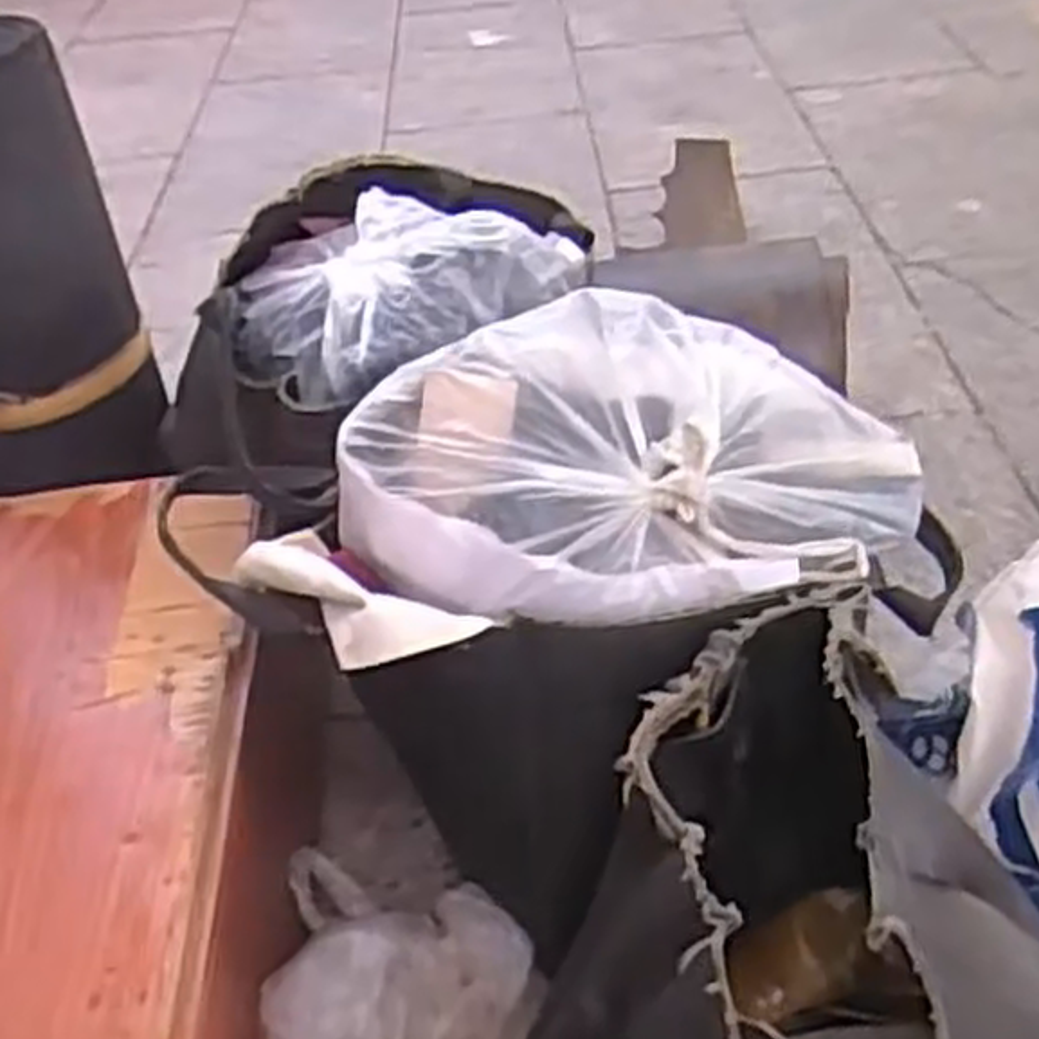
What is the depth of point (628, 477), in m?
0.67
